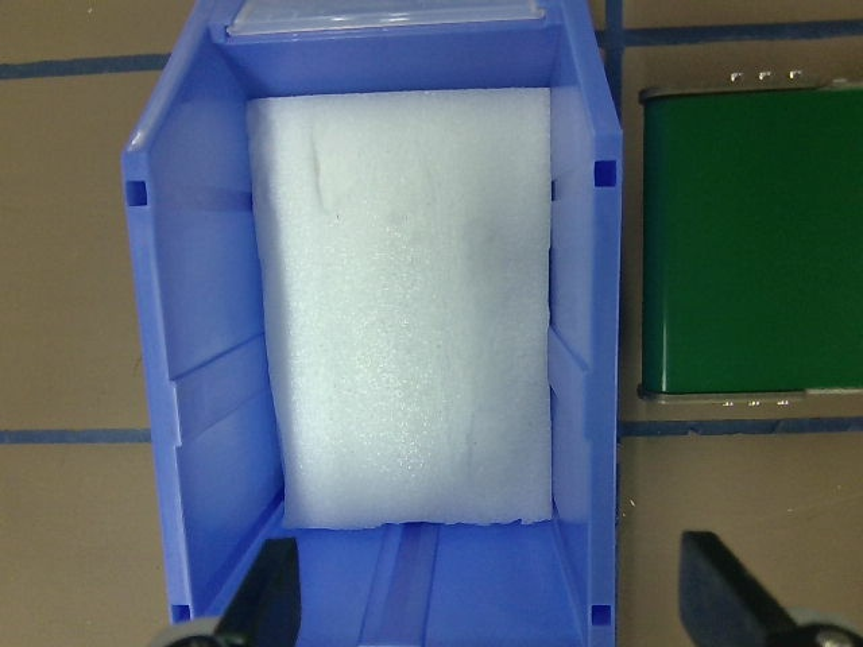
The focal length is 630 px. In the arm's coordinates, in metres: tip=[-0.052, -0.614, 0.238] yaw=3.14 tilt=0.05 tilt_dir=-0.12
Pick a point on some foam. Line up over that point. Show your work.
Foam: pixel (402, 202)
Going straight down, the gripper lands at: (475, 384)
Error right in the image ≈ -0.041 m
Error up in the image ≈ 0.107 m
Image right, in the arm's axes = (cos(yaw), sin(yaw)) = (cos(3.14), sin(3.14)) = (-1.000, 0.002)
Image up, in the arm's axes = (-sin(yaw), cos(yaw)) = (-0.002, -1.000)
Move = error right * image right + error up * image up = -0.041 * (-1.000, 0.002) + 0.107 * (-0.002, -1.000) = (0.041, -0.107) m
Goal = tip + move = (-0.052, -0.614) + (0.041, -0.107) = (-0.011, -0.721) m
Length of the move = sqrt(0.041^2 + (-0.107)^2) = 0.115 m
Already lined up (within 0.02 m)? 0.115 >= 0.02, so no
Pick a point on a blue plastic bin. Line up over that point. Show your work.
Blue plastic bin: pixel (414, 582)
Going straight down, the gripper lands at: (475, 384)
Error right in the image ≈ -0.035 m
Error up in the image ≈ -0.098 m
Image right, in the arm's axes = (cos(yaw), sin(yaw)) = (cos(3.14), sin(3.14)) = (-1.000, 0.002)
Image up, in the arm's axes = (-sin(yaw), cos(yaw)) = (-0.002, -1.000)
Move = error right * image right + error up * image up = -0.035 * (-1.000, 0.002) + (-0.098) * (-0.002, -1.000) = (0.035, 0.098) m
Goal = tip + move = (-0.052, -0.614) + (0.035, 0.098) = (-0.017, -0.516) m
Length of the move = sqrt(0.035^2 + 0.098^2) = 0.104 m
Already lined up (within 0.02 m)? 0.104 >= 0.02, so no
